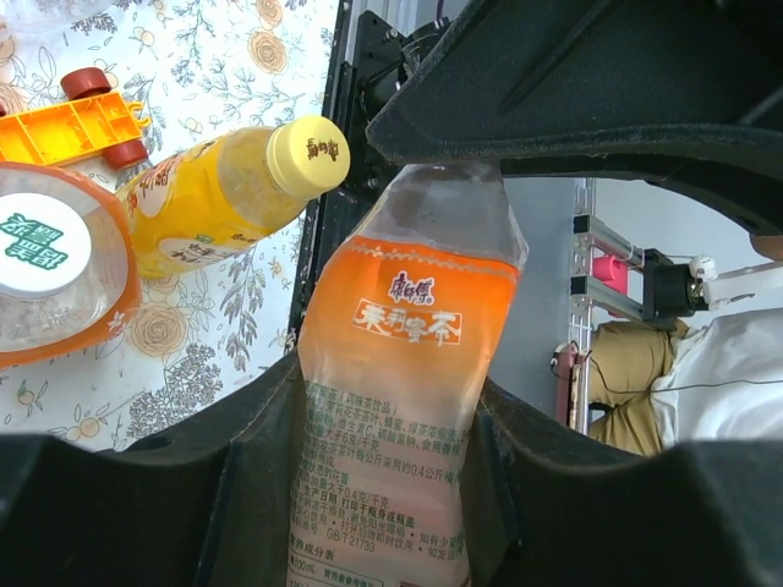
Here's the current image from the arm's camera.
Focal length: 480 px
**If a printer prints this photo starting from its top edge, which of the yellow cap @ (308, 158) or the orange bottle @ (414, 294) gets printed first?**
the yellow cap

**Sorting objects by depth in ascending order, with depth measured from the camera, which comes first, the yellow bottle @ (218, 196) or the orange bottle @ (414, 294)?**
the orange bottle

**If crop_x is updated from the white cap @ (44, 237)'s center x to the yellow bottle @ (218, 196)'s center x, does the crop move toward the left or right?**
right

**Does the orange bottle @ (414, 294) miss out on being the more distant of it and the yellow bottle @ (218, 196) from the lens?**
yes

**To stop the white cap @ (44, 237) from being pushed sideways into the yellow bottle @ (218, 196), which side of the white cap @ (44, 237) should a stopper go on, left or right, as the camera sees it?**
right

